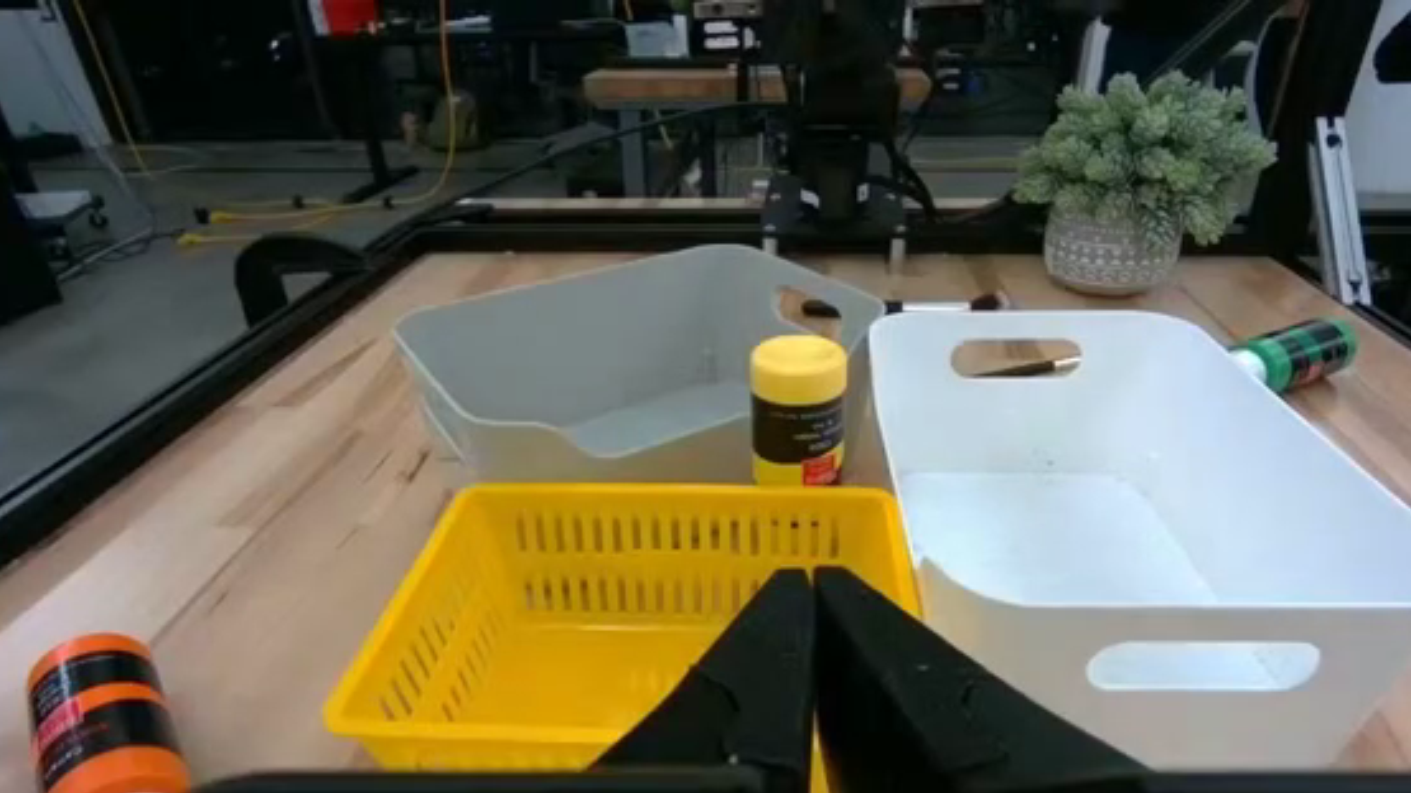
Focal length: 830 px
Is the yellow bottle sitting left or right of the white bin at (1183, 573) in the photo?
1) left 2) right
1)
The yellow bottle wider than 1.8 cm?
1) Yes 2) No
1)
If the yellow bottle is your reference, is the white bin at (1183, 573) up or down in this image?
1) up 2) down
2)
